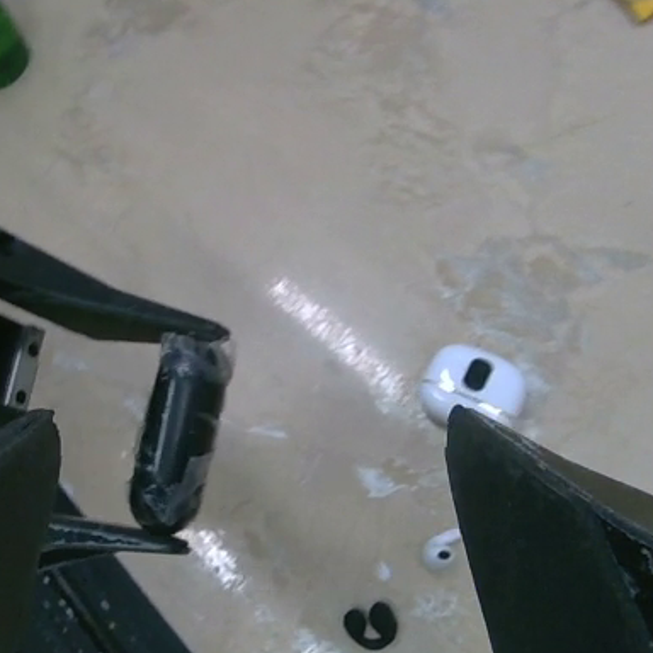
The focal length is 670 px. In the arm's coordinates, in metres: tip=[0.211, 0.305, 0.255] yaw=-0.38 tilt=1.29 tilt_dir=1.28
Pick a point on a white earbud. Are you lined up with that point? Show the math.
White earbud: at (441, 550)
Where the gripper would land if lowered straight down: (382, 539)
Offset right in the image: about 0.031 m
Offset up in the image: about -0.007 m
Image right, in the arm's axes = (cos(yaw), sin(yaw)) = (cos(-0.38), sin(-0.38)) = (0.929, -0.371)
Image up, in the arm's axes = (-sin(yaw), cos(yaw)) = (0.371, 0.929)
Move = offset right * image right + offset up * image up = 0.031 * (0.929, -0.371) + (-0.007) * (0.371, 0.929) = (0.026, -0.018) m
Target = tip + move = (0.211, 0.305) + (0.026, -0.018) = (0.237, 0.287) m
Length of the move = sqrt(0.026^2 + (-0.018)^2) = 0.032 m
Lined up (within 0.02 m)? 0.032 >= 0.02, so no
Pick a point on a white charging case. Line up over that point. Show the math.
White charging case: at (473, 383)
Where the gripper would land if lowered straight down: (382, 539)
Offset right in the image: about 0.056 m
Offset up in the image: about 0.076 m
Image right, in the arm's axes = (cos(yaw), sin(yaw)) = (cos(-0.38), sin(-0.38)) = (0.929, -0.371)
Image up, in the arm's axes = (-sin(yaw), cos(yaw)) = (0.371, 0.929)
Move = offset right * image right + offset up * image up = 0.056 * (0.929, -0.371) + 0.076 * (0.371, 0.929) = (0.080, 0.050) m
Target = tip + move = (0.211, 0.305) + (0.080, 0.050) = (0.291, 0.355) m
Length of the move = sqrt(0.080^2 + 0.050^2) = 0.094 m
Lined up already (within 0.02 m)? 0.094 >= 0.02, so no
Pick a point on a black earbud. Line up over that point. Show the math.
Black earbud: at (373, 624)
Where the gripper would land if lowered straight down: (382, 539)
Offset right in the image: about -0.008 m
Offset up in the image: about -0.043 m
Image right, in the arm's axes = (cos(yaw), sin(yaw)) = (cos(-0.38), sin(-0.38)) = (0.929, -0.371)
Image up, in the arm's axes = (-sin(yaw), cos(yaw)) = (0.371, 0.929)
Move = offset right * image right + offset up * image up = -0.008 * (0.929, -0.371) + (-0.043) * (0.371, 0.929) = (-0.023, -0.037) m
Target = tip + move = (0.211, 0.305) + (-0.023, -0.037) = (0.188, 0.268) m
Length of the move = sqrt((-0.023)^2 + (-0.037)^2) = 0.044 m
Lined up already (within 0.02 m)? 0.044 >= 0.02, so no
